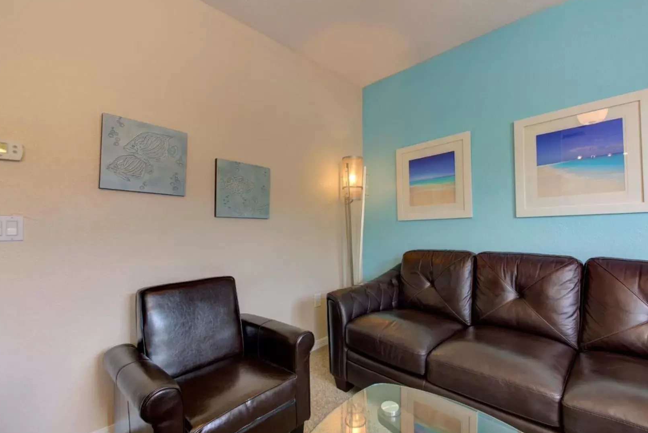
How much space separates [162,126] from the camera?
1.86 meters

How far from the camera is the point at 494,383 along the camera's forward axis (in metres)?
1.22

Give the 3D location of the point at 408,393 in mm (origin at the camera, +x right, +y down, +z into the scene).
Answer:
(410, 854, 1290)

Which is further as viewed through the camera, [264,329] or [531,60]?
[531,60]

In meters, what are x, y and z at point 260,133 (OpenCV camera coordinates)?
(-0.49, -0.66, 2.34)

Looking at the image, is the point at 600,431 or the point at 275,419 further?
the point at 275,419

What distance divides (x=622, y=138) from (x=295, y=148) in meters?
2.30

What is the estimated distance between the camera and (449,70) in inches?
97.0

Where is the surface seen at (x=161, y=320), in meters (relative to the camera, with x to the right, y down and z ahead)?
(-0.83, 0.54, 1.52)

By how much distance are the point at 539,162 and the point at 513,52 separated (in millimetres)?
900

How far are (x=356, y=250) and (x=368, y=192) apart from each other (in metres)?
0.66

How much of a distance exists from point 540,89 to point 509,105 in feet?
0.66

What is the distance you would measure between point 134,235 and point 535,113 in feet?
9.17

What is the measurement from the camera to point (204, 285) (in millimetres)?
1724

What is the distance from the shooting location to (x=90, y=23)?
168 centimetres

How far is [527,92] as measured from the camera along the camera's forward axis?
202 centimetres

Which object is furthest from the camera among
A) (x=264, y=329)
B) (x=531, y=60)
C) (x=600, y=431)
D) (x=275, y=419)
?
(x=531, y=60)

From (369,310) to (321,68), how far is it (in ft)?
7.60

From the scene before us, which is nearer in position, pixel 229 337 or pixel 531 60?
pixel 229 337

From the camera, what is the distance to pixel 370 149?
3.14 m

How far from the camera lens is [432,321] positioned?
1.85 meters

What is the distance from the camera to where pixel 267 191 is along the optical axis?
91.6 inches

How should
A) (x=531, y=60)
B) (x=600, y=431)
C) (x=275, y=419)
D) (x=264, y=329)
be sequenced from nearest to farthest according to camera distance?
(x=600, y=431) < (x=275, y=419) < (x=264, y=329) < (x=531, y=60)
